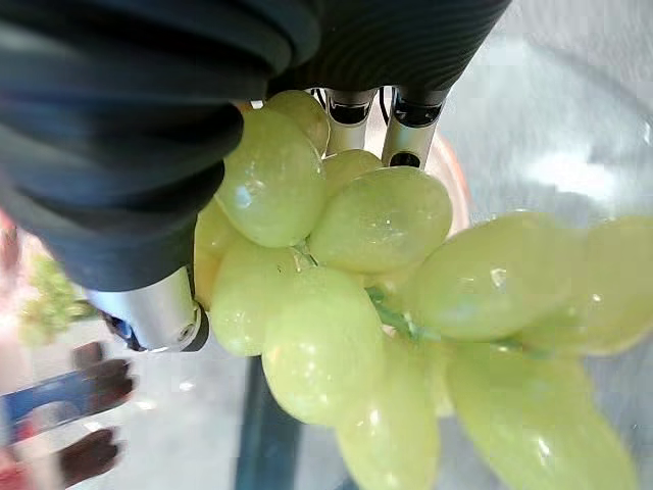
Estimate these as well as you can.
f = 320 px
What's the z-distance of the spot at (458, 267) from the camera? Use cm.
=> 7.8 cm
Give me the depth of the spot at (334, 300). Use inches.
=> 3.1 in
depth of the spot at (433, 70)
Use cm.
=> 8.7 cm
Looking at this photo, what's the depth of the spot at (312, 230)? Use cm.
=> 9.2 cm
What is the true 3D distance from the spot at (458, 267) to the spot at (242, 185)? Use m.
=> 0.057 m
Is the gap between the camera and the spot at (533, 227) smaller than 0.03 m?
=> No
